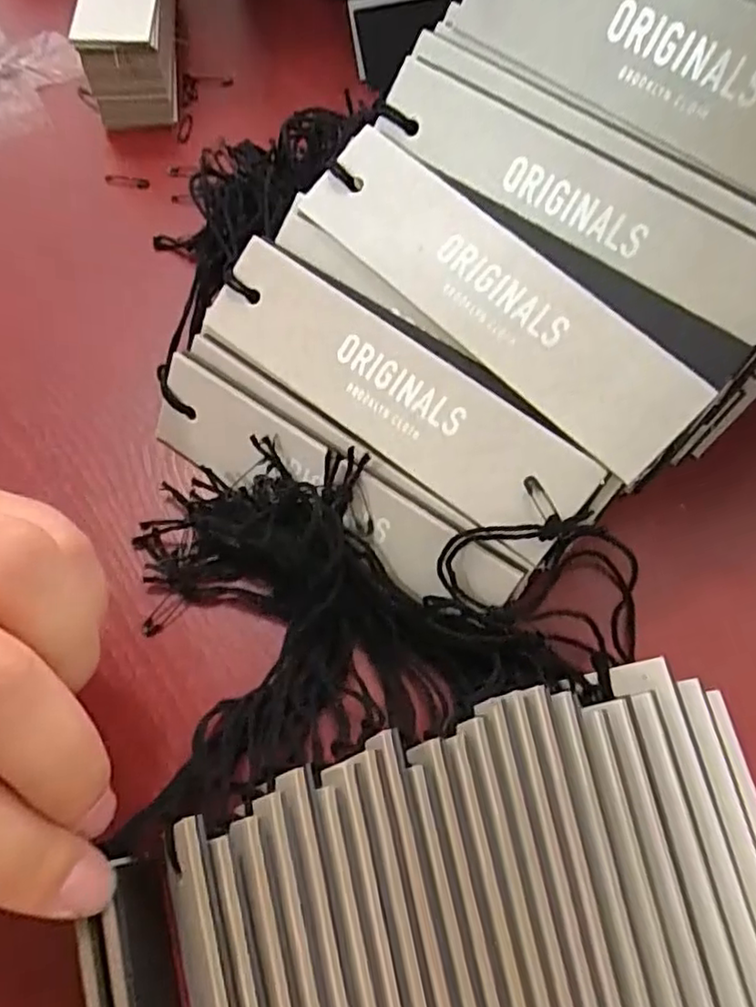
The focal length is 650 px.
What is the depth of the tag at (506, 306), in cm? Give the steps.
Edges: (340, 157), (675, 436)
True span ~ 12.0 cm
Apparent span = sqrt((675 - 340)**2 + (436 - 157)**2) = 436 px
Depth = focal length * true span / apparent span = 650 * 12.0 / 436 = 17.9 cm
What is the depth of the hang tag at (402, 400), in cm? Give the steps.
Edges: (225, 289), (567, 514)
True span ~ 11.8 cm
Apparent span = sqrt((567 - 225)**2 + (514 - 289)**2) = 409 px
Depth = focal length * true span / apparent span = 650 * 11.8 / 409 = 18.8 cm
